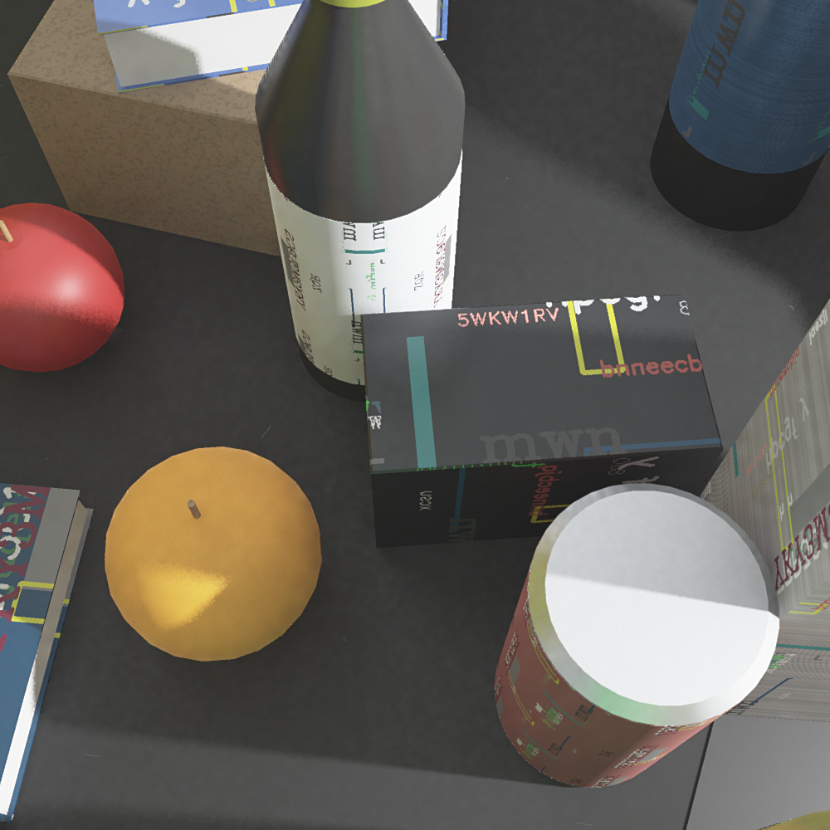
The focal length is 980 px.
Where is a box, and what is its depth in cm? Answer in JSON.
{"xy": [528, 412], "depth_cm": 33.8}
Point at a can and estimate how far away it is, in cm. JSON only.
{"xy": [632, 633], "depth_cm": 25.2}
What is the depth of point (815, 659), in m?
0.289
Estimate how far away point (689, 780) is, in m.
0.351
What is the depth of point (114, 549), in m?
0.329
